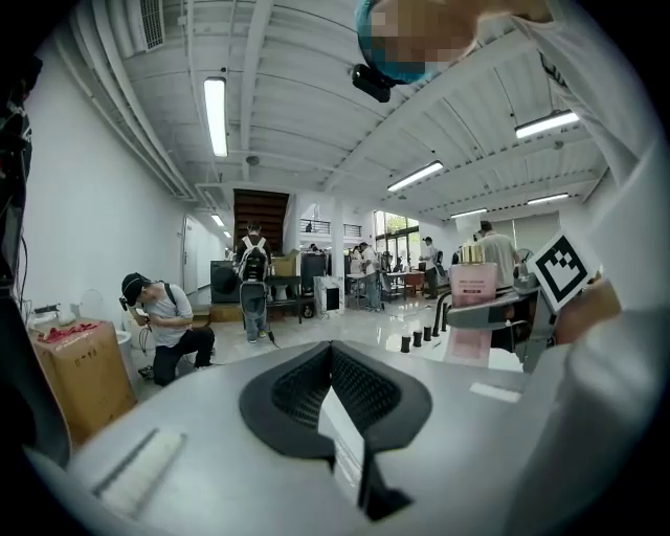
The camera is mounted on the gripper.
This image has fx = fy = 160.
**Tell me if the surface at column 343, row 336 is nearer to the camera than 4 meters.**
yes

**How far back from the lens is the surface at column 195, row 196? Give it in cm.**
257.1 centimeters

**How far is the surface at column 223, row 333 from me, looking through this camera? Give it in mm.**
2073 millimeters

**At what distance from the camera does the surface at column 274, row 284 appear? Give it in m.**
2.650 meters

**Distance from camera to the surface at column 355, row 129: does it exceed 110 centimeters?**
yes

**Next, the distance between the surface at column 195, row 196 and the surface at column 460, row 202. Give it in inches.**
282.4 inches

